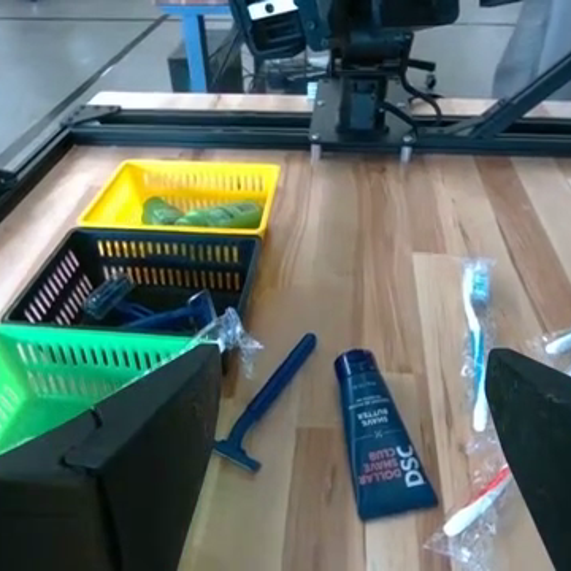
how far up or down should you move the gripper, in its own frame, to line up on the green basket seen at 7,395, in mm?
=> down by 119 millimeters
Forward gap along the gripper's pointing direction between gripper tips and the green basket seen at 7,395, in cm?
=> roughly 19 centimeters
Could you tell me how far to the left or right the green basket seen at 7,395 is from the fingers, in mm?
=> left by 204 millimeters
